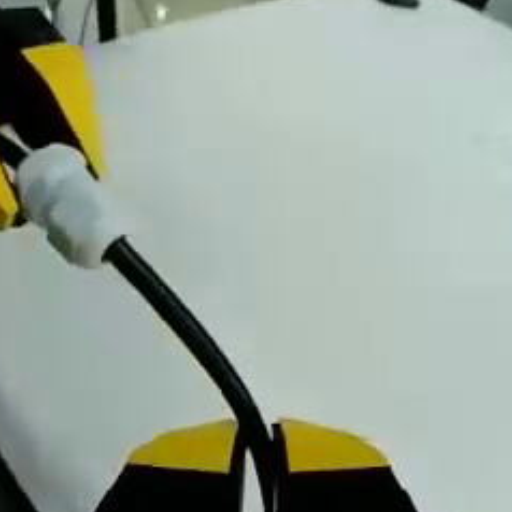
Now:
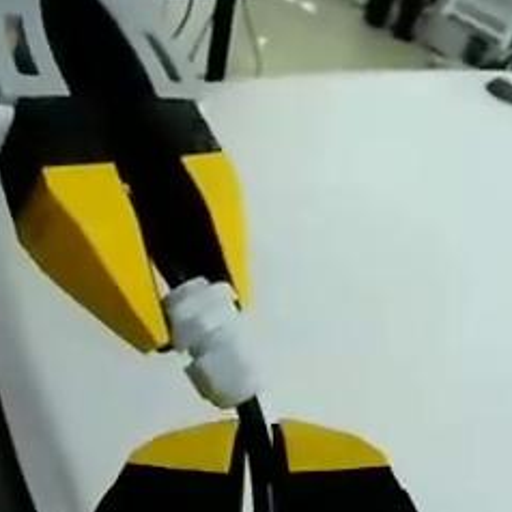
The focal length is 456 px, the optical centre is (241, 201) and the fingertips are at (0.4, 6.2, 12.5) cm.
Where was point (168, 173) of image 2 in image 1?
[10, 66]
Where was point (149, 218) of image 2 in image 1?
out of view
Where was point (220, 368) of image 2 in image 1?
[69, 214]
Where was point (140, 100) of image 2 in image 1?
out of view
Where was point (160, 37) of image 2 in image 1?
out of view
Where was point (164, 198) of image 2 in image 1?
[5, 86]
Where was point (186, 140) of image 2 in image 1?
[28, 38]
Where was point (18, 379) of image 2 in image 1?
out of view
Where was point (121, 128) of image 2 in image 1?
out of view
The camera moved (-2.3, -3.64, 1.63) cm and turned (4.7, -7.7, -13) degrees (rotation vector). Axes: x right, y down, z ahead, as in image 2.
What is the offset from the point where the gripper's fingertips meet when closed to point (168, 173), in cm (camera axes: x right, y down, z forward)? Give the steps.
In image 1: (10, 66)
Lens distortion: too large to triangulate
Depth ≈ 13.1 cm
Right of the camera = (x - centre x) × depth / focal length = (168 - 241) × 13.1 / 456 = -2.1 cm
Down from the camera = (y - centre y) × depth / focal length = (173 - 201) × 13.1 / 456 = -0.8 cm
From the fingertips = (right, down, depth) - fingertips = (-2.1, -0.8, 13.1) - (0.4, 6.2, 12.5) = (-2.5, -7.0, 0.6) cm
Between the fingers? no
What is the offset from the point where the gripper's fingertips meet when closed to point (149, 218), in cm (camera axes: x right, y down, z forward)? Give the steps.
In image 1: out of view, so can't triangulate
Depth ≈ 13.4 cm
Right of the camera = (x - centre x) × depth / focal length = (149 - 241) × 13.4 / 456 = -2.7 cm
Down from the camera = (y - centre y) × depth / focal length = (218 - 201) × 13.4 / 456 = 0.5 cm
From the fingertips = (right, down, depth) - fingertips = (-2.7, 0.5, 13.4) - (0.4, 6.2, 12.5) = (-3.1, -5.7, 0.9) cm
Between the fingers? no
